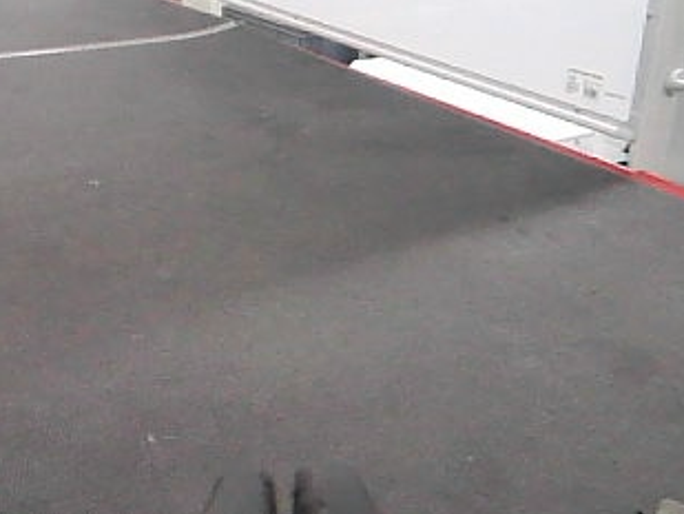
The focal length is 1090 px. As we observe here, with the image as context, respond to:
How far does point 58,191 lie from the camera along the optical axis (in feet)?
3.12

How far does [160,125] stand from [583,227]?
0.45 meters

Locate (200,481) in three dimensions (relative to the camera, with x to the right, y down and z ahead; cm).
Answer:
(-7.5, 11.9, 57.7)

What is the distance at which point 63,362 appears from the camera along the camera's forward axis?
68.2 cm

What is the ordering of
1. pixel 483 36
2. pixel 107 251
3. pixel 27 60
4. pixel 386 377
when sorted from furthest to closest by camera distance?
pixel 27 60 > pixel 483 36 > pixel 107 251 > pixel 386 377

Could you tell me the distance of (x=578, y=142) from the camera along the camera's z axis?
3.834 ft

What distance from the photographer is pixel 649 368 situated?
725 mm

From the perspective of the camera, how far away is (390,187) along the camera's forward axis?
100.8 cm

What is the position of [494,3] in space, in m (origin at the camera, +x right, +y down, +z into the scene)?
(0.168, -0.280, 1.224)

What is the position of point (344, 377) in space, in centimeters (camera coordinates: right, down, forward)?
(0.1, 7.6, 68.7)

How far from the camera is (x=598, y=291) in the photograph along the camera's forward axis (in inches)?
32.57

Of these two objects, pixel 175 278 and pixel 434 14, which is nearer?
pixel 175 278

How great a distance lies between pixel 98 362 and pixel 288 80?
70.5 centimetres

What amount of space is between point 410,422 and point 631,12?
23.69 inches

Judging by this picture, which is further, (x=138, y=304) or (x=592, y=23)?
(x=592, y=23)

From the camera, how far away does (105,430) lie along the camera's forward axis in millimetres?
616

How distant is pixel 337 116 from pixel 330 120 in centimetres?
2.1

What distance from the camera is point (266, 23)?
1.61 meters

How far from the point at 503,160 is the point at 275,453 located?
57.1 centimetres

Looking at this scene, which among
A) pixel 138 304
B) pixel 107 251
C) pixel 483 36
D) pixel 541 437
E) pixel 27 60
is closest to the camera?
pixel 541 437

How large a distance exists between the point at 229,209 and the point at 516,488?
1.401 feet

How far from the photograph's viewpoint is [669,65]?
42.27 inches

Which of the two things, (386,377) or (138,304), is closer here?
(386,377)
